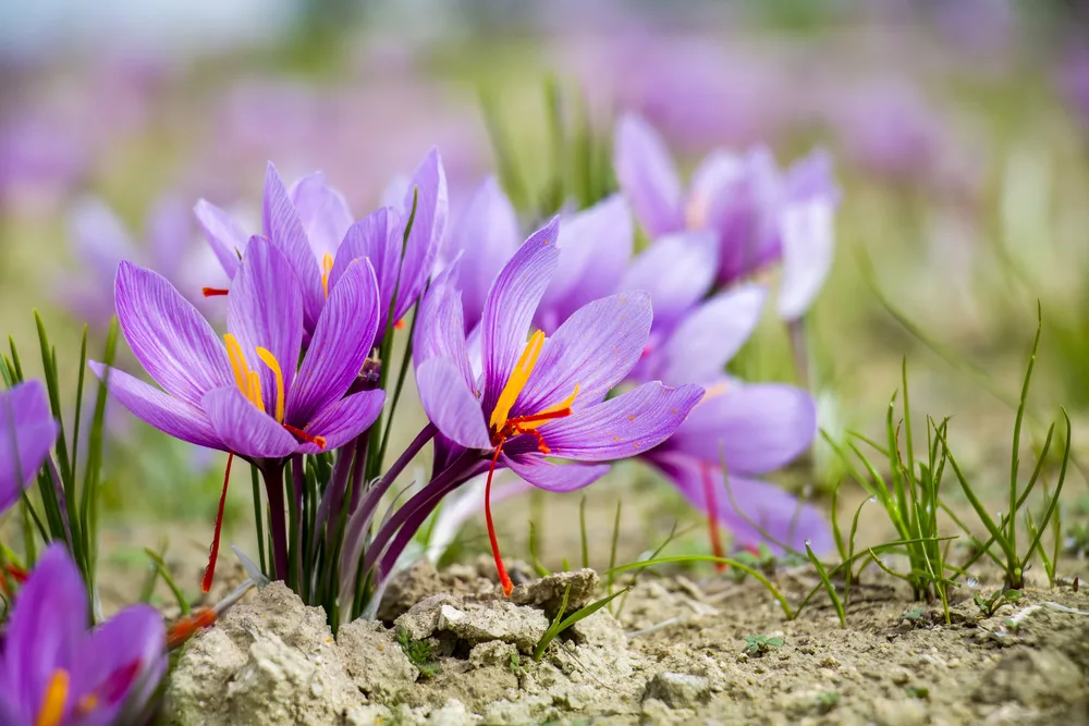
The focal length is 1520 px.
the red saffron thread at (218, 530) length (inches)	1
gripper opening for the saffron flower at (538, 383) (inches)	2
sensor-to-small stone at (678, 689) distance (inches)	12
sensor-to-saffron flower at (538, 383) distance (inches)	13
